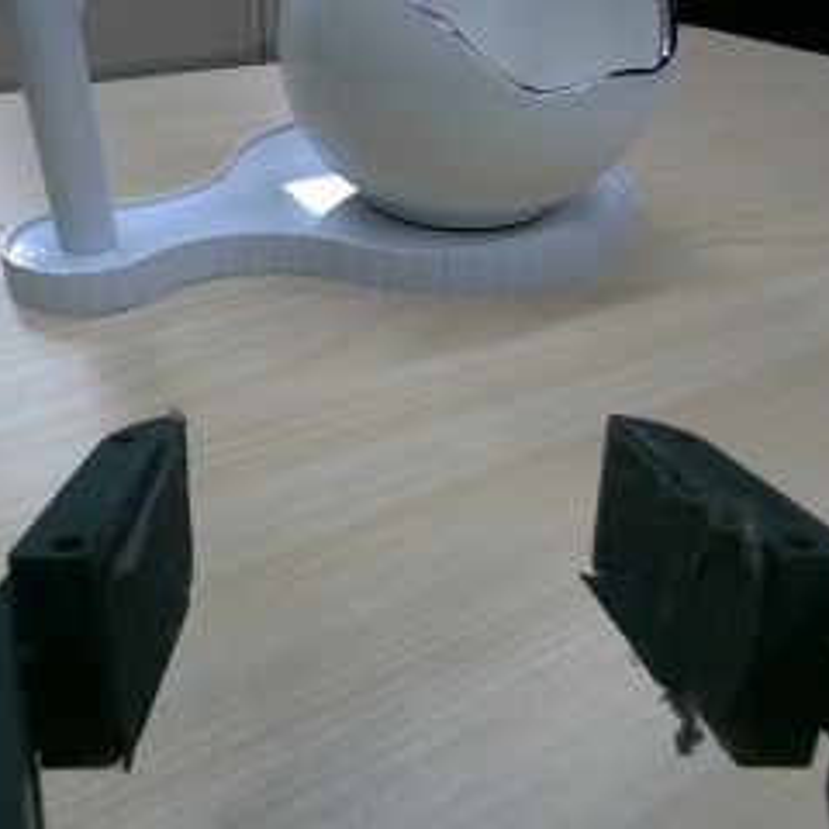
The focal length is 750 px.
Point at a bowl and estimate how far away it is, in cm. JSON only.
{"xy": [468, 105], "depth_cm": 21.4}
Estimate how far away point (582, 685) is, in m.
0.135
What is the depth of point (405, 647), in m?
0.140
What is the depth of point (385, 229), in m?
0.261
